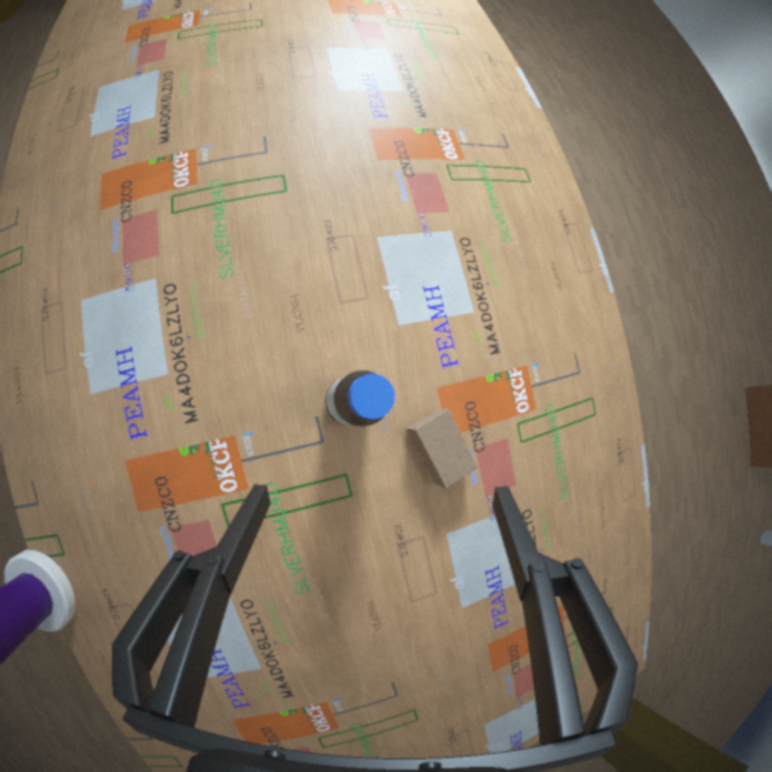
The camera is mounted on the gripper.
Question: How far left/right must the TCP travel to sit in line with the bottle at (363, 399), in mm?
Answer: 15 millimetres to the left, approximately.

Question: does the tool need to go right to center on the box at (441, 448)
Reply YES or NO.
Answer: YES

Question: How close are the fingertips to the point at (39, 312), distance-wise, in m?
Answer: Approximately 0.39 metres.

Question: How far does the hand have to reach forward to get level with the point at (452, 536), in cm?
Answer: 16 centimetres or so.

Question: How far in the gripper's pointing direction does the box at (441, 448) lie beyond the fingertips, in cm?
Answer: 17 centimetres from the fingertips.

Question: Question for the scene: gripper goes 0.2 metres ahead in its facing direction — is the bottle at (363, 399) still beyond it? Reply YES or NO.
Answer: NO

